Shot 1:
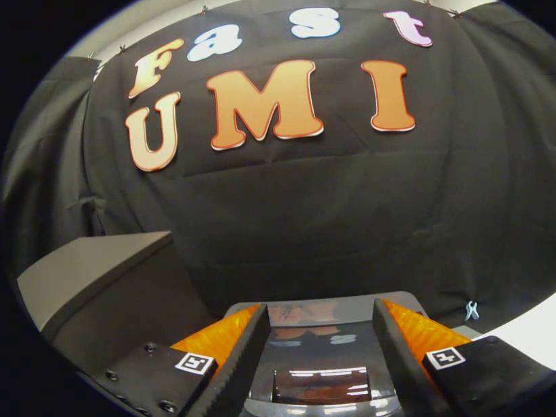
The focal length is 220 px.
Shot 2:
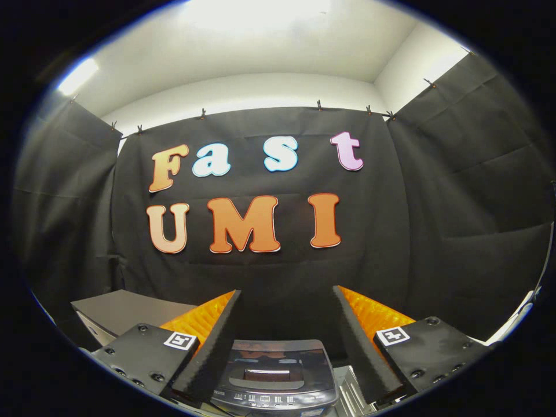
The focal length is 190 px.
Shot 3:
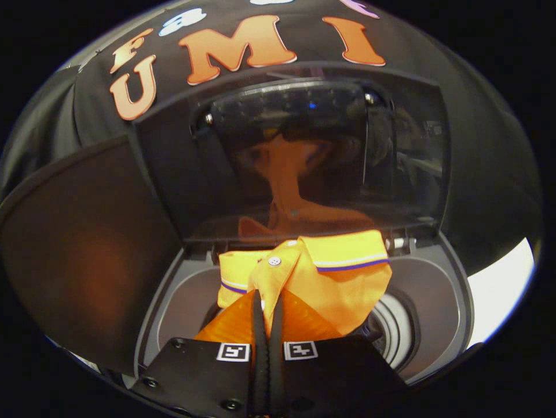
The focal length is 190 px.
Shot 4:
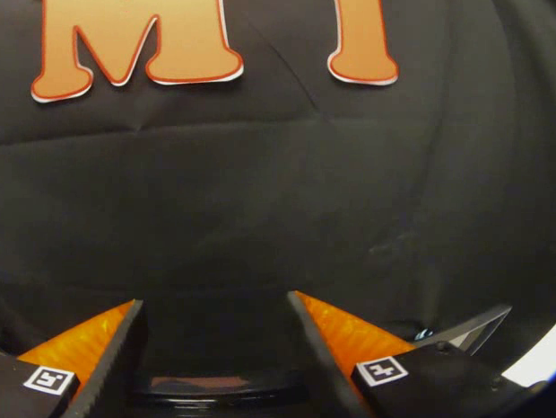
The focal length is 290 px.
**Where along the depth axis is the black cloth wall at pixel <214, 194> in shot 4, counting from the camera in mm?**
The depth of the black cloth wall at pixel <214, 194> in shot 4 is 497 millimeters.

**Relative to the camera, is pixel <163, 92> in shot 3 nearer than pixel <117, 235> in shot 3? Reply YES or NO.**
NO

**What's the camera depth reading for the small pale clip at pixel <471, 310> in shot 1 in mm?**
The estimated depth of the small pale clip at pixel <471, 310> in shot 1 from the camera is 715 millimeters.

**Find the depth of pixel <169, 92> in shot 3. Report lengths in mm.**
The camera is separated from pixel <169, 92> in shot 3 by 466 millimeters.

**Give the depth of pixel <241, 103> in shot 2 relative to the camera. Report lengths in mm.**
Relative to the camera, pixel <241, 103> in shot 2 sits at a depth of 1315 millimeters.

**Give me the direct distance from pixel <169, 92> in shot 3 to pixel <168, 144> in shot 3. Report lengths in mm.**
The Euclidean distance from pixel <169, 92> in shot 3 to pixel <168, 144> in shot 3 measures 556 millimeters.

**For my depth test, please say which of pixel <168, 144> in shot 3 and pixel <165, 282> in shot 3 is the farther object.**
Comparing pixel <165, 282> in shot 3 and pixel <168, 144> in shot 3, the more distant object is pixel <165, 282> in shot 3.

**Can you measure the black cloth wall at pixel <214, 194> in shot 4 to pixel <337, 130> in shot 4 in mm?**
Between the black cloth wall at pixel <214, 194> in shot 4 and pixel <337, 130> in shot 4, the distance is 258 millimeters.

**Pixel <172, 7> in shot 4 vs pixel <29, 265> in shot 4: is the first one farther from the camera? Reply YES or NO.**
NO

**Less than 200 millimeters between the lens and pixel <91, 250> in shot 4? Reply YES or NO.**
NO

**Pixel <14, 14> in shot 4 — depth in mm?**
Along the camera's viewing axis, pixel <14, 14> in shot 4 is 233 millimeters out.

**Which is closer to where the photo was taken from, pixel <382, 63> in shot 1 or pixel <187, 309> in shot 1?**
Between pixel <382, 63> in shot 1 and pixel <187, 309> in shot 1, the one closer to the camera is pixel <187, 309> in shot 1.

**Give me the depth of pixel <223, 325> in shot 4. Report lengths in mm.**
Pixel <223, 325> in shot 4 is at a depth of 649 millimeters.

